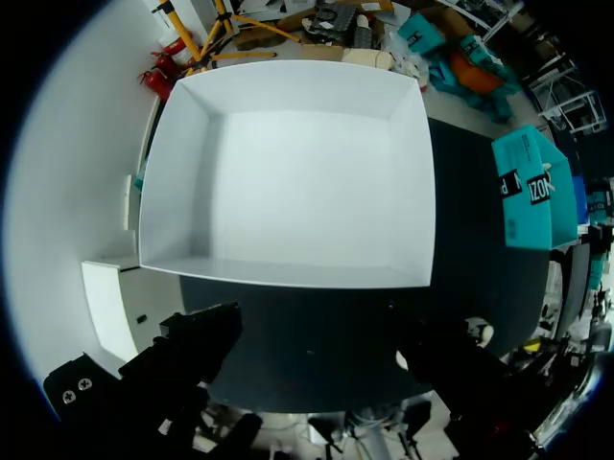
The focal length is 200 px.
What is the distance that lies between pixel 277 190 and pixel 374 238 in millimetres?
189

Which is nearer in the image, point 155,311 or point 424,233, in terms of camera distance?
point 424,233

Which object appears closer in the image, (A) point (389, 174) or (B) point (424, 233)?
(B) point (424, 233)

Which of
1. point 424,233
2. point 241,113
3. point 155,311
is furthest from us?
point 155,311

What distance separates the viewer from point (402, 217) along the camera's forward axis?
294 millimetres

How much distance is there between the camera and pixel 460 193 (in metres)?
0.348

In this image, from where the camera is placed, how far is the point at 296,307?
346 millimetres

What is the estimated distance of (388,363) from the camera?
1.154 ft

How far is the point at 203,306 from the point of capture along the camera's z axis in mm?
345

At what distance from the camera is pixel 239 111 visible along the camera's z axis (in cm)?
33.4

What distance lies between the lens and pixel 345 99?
291mm

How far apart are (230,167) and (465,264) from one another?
0.524 meters

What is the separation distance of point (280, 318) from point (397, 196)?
0.297 m

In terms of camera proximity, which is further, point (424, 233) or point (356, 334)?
point (356, 334)

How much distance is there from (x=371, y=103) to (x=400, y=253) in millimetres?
263

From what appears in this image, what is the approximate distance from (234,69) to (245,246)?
0.980ft

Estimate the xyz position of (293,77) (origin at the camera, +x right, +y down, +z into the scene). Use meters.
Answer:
(-0.030, -0.241, 0.238)

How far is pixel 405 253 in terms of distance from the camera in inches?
10.97

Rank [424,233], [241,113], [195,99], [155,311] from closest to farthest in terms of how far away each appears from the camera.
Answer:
1. [424,233]
2. [195,99]
3. [241,113]
4. [155,311]

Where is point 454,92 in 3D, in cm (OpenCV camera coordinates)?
(113.6, -115.0, 101.3)

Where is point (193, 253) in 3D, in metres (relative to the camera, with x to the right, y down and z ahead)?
(-0.230, 0.035, 0.342)

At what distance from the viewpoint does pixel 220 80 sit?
0.227m

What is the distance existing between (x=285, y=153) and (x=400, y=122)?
21.1 centimetres
